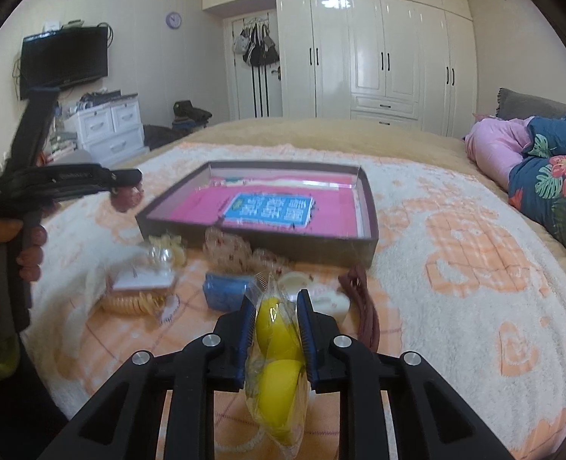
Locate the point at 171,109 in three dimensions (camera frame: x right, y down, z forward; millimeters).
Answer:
(-1186, -1308, 2061)

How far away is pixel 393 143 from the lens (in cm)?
82.7

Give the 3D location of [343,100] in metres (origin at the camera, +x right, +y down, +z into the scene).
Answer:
(0.692, -1.461, 2.282)

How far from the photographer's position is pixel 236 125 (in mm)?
1271

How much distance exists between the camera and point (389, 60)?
1848 mm

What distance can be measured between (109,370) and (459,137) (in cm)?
314.4

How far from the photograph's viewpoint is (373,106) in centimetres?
220.7

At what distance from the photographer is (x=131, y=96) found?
4.003 feet

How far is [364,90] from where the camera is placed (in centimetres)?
214.5

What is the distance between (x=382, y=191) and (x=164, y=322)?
1.258 feet

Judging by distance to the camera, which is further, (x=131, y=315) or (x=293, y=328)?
(x=131, y=315)

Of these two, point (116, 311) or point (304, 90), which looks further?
point (304, 90)

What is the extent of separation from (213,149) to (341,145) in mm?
418

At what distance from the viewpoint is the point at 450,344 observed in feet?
0.443

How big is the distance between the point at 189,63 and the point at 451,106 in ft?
10.062

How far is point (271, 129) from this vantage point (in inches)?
39.63

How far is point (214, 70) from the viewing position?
2576 millimetres

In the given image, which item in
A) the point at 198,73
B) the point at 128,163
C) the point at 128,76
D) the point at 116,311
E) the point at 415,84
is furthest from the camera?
the point at 198,73

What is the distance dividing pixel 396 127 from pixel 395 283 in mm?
1478

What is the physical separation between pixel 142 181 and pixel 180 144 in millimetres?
406

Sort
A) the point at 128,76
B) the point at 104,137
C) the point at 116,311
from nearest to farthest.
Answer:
1. the point at 116,311
2. the point at 104,137
3. the point at 128,76

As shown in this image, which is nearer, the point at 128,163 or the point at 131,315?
the point at 131,315

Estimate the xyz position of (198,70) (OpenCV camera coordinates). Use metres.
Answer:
(-1.034, -2.009, 2.270)
